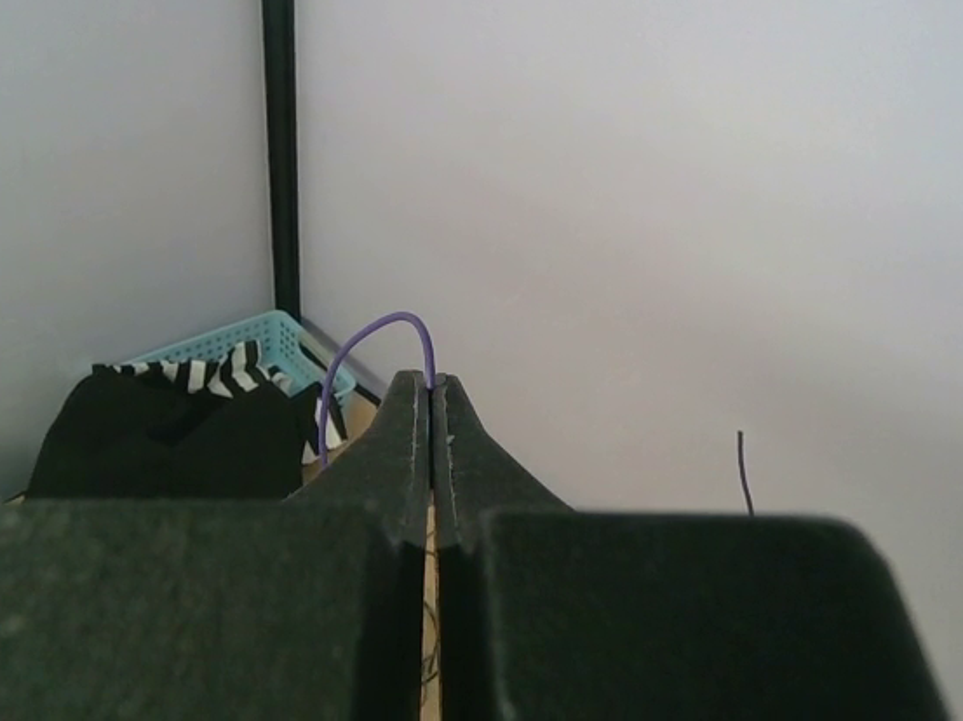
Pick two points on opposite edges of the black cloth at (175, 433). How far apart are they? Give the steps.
Actual size ~ 27.7 cm
Edge pixels: (49, 433), (303, 433)
Size in pixels = 303 - 49 = 254 px
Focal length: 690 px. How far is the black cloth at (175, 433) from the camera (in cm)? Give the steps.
Depth = focal length * actual size / size in pixels = 690 * 27.7 / 254 = 75.2 cm
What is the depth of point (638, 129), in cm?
59.3
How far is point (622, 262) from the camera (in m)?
0.657
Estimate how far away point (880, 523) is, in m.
0.592
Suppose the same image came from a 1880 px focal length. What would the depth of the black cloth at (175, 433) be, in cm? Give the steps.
Depth = focal length * actual size / size in pixels = 1880 * 27.7 / 254 = 205.0 cm
